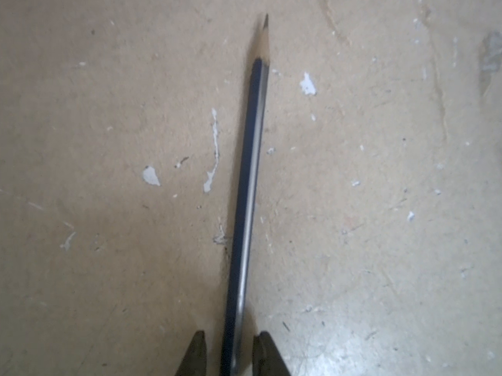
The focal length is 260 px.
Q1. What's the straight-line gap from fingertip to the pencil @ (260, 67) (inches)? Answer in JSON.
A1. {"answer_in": 4}

